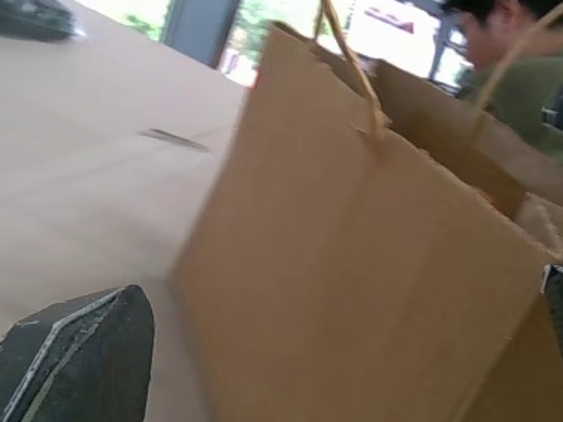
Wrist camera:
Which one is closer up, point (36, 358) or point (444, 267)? Should be point (36, 358).
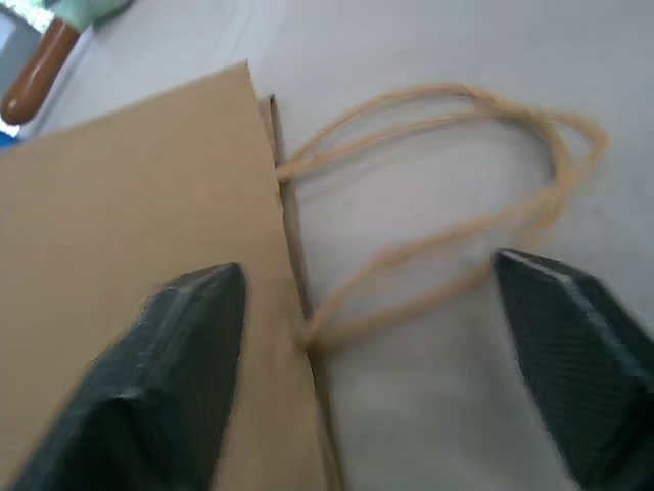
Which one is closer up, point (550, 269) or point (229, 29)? Should be point (550, 269).
